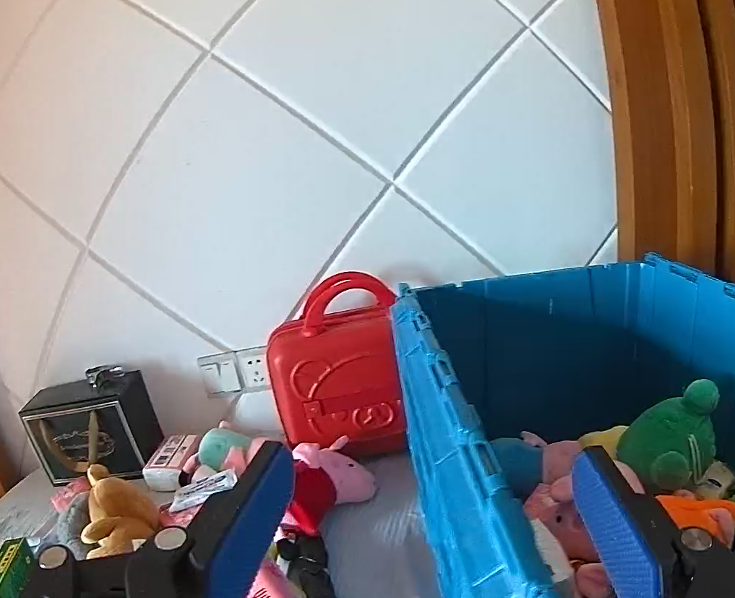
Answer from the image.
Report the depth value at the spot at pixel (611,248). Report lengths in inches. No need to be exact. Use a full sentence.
The distance between the lens and the spot at pixel (611,248) is 33 inches.
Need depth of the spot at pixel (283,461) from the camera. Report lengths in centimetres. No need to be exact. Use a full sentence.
The depth of the spot at pixel (283,461) is 11 centimetres.
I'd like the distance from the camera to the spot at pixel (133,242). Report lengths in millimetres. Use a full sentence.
The spot at pixel (133,242) sits 733 millimetres from the camera.
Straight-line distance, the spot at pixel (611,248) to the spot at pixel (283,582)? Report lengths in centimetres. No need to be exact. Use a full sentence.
The distance from the spot at pixel (611,248) to the spot at pixel (283,582) is 85 centimetres.
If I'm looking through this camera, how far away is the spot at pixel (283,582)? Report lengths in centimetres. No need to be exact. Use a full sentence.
The range from the camera to the spot at pixel (283,582) is 37 centimetres.
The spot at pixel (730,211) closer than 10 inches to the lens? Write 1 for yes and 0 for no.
0
